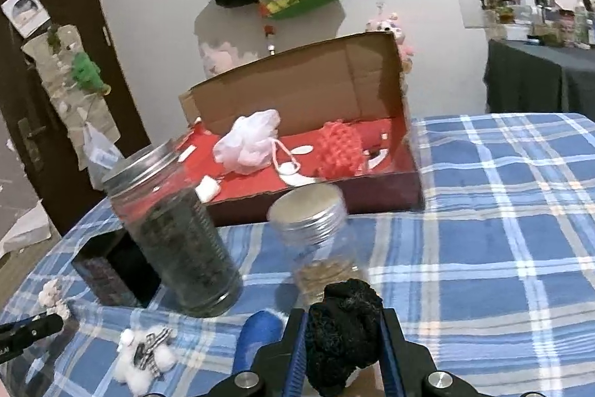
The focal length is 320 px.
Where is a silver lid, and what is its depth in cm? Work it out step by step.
Pixel: (307, 214)
Edge pixels: (278, 233), (342, 192)
Size in pixels = √((342 - 278)² + (233 - 192)²) = 76 px
Real size ≈ 3.8 cm
Distance = focal length × real size / size in pixels = 320 × 3.8 / 76 = 16.0 cm
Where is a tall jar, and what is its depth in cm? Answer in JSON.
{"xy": [149, 188], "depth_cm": 16.4}
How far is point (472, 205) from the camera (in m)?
0.253
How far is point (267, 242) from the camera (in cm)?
27.7
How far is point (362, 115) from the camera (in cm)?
47.0
